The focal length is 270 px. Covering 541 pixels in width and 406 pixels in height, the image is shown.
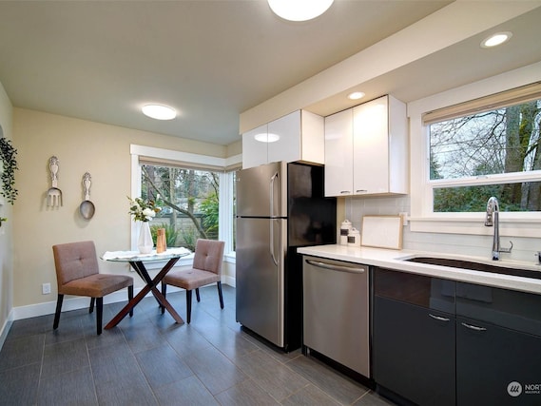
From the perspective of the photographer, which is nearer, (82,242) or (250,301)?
(250,301)

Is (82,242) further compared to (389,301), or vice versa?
(82,242)

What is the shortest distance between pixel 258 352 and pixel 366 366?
963 millimetres

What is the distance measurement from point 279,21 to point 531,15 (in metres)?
1.30

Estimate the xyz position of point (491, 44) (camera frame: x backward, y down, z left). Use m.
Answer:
(-1.51, -0.91, -1.26)

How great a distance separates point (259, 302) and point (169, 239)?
7.62 ft

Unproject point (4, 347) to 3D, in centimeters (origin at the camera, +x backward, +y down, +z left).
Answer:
(-243, 130, 240)

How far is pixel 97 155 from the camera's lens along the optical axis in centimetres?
355

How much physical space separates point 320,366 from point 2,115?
144 inches

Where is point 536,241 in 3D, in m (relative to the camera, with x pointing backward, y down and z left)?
(-1.68, 0.24, -1.70)

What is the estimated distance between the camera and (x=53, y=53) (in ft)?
6.68

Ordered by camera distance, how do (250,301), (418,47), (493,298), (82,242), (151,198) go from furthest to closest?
(151,198) → (82,242) → (250,301) → (418,47) → (493,298)

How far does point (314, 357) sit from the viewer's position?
228cm

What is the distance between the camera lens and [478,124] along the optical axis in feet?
6.67

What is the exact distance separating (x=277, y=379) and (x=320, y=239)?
1.25m

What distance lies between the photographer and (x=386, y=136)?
2.13 m

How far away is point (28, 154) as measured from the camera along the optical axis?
3126 millimetres

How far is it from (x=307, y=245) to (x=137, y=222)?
8.42 ft

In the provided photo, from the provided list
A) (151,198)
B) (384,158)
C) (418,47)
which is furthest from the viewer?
(151,198)

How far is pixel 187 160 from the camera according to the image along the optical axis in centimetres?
425

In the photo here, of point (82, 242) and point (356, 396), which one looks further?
point (82, 242)

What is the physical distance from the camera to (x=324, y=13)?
63.3 inches

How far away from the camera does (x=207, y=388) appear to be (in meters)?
1.87
